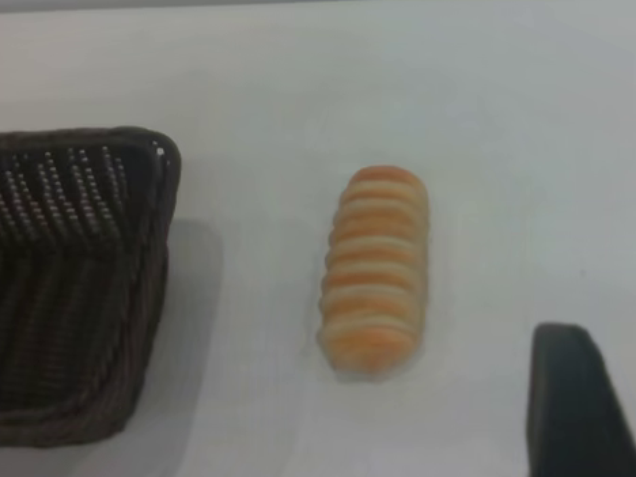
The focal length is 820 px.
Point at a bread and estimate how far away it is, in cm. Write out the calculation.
Pixel: (374, 267)
Opposite edges: (369, 377), (383, 167)
Apparent size = sqrt((383 - 369)^2 + (377 - 167)^2) = 210 px
Actual size ≈ 13.8 cm
Distance from the camera = focal length * actual size / apparent size = 820 * 13.8 / 210 = 53.9 cm
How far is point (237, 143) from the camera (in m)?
0.634
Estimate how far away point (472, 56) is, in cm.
67.6
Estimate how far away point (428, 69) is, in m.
0.670
